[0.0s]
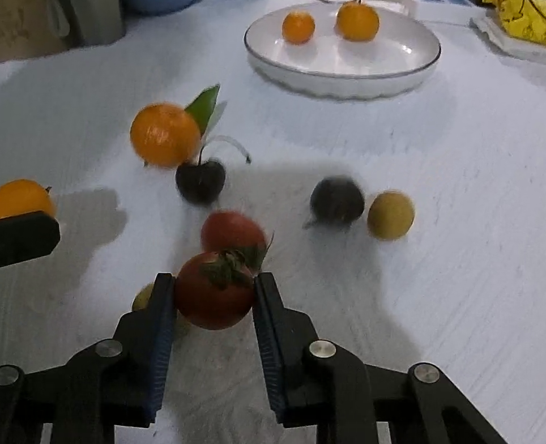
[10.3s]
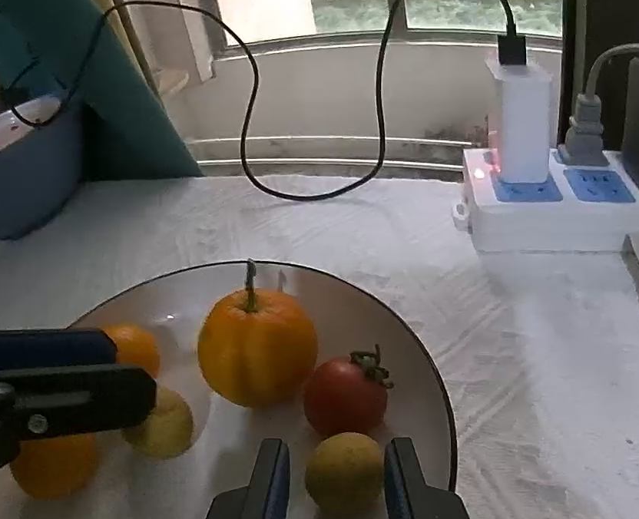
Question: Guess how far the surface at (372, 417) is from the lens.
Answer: 14.0 centimetres

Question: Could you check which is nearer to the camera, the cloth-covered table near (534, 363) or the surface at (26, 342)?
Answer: the surface at (26, 342)

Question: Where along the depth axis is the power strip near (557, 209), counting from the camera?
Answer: 20.6 centimetres

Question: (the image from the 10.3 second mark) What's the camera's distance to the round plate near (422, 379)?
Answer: 14.0 centimetres

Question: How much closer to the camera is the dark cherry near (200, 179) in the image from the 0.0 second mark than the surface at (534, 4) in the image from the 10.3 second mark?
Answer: 122.2 centimetres

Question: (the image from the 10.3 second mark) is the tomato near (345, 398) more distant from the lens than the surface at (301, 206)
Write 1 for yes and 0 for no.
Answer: 0

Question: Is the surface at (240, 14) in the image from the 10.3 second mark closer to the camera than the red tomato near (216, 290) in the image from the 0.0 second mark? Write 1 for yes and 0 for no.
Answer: 0

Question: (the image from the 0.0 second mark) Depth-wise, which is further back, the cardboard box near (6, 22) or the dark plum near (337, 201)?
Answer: the cardboard box

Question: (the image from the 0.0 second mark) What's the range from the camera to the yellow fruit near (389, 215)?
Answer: 16.4 centimetres

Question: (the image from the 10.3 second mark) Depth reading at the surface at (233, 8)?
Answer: 177.2 centimetres

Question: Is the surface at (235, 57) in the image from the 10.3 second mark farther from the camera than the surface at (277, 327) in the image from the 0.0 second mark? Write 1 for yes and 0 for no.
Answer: 1

